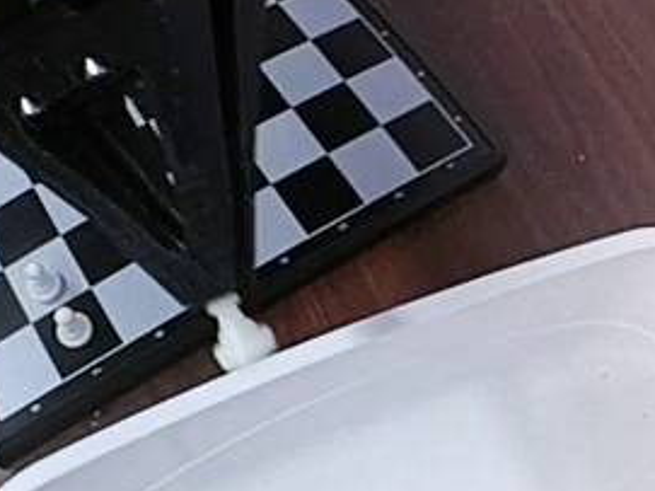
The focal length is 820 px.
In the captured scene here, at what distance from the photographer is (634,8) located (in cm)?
47.2

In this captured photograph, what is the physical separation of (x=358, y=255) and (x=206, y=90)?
0.715ft

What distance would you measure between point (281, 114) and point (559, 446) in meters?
0.204

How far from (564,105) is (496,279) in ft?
0.577

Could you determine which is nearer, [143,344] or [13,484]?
[13,484]

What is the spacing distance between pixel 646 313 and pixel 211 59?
0.820 ft

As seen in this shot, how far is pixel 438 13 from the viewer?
456mm

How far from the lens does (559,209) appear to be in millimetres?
406

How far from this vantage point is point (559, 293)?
1.044ft

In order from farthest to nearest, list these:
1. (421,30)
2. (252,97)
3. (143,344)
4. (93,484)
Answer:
(421,30) > (143,344) > (93,484) > (252,97)

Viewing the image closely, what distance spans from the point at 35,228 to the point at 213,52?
22.5 centimetres

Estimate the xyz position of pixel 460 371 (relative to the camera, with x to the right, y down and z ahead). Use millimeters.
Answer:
(58, 54, 349)

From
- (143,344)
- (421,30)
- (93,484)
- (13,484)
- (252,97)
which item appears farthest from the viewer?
(421,30)

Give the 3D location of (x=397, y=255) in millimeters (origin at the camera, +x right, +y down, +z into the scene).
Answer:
(33, 5, 390)

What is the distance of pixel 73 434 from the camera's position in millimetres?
341

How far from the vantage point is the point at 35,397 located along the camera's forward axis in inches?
13.15

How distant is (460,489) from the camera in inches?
13.39

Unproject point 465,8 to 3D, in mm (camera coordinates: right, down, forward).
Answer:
(80, -138, 459)

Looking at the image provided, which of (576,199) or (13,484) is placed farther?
(576,199)

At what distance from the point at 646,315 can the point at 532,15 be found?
0.200m

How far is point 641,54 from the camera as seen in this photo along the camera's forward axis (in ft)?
1.496

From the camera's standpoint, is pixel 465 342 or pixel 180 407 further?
pixel 465 342

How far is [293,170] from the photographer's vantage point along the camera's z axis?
0.388 m
